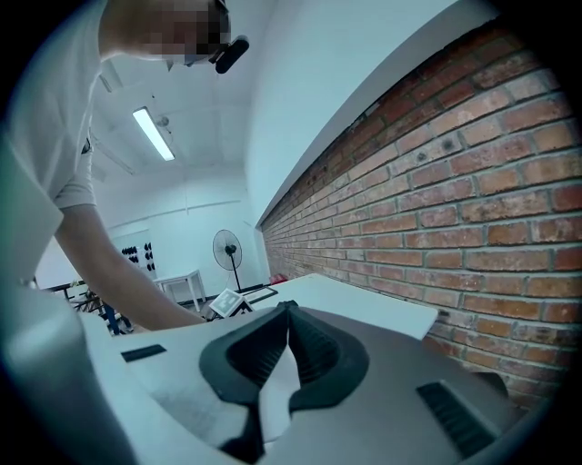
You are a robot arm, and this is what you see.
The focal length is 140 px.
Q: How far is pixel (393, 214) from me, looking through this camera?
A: 39.1 cm
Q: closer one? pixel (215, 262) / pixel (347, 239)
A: pixel (347, 239)
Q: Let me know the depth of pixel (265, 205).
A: 147.9 cm
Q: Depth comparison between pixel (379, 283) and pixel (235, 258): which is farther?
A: pixel (235, 258)
